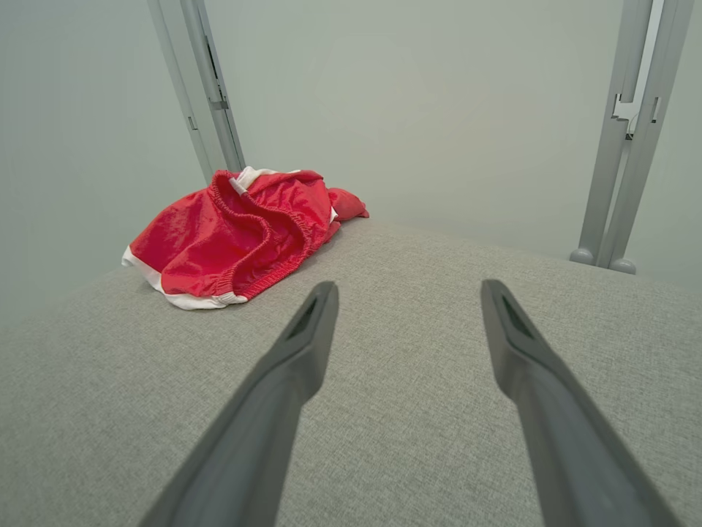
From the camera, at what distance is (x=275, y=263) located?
40.3 centimetres

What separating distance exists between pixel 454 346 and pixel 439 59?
582 millimetres

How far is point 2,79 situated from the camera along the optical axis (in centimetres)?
76.1

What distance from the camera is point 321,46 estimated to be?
2.604 feet

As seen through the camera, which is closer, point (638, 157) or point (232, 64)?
point (638, 157)

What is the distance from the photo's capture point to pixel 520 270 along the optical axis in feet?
1.156

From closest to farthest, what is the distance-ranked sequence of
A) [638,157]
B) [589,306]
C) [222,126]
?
[589,306], [638,157], [222,126]

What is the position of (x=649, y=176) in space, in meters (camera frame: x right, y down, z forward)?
(0.460, -0.135, 0.498)

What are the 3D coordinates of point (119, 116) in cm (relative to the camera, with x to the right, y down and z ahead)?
(-55.3, -35.2, 91.6)

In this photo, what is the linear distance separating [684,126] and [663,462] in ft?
1.675

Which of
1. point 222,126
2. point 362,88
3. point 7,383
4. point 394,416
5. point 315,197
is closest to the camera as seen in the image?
point 394,416

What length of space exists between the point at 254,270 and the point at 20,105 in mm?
787

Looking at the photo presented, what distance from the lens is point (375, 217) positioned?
2.989 ft

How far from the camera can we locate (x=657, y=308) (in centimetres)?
27.5

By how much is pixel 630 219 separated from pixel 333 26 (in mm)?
688

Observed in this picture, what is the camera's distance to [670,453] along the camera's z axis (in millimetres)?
170

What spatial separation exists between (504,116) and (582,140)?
13.8 cm

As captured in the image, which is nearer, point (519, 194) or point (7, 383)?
point (7, 383)

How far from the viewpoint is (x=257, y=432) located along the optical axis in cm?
6.6

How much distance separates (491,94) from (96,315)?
65.1cm

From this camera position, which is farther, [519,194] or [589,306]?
[519,194]

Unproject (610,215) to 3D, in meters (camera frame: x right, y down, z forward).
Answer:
(0.446, -0.083, 0.566)

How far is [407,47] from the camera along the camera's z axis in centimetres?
66.9
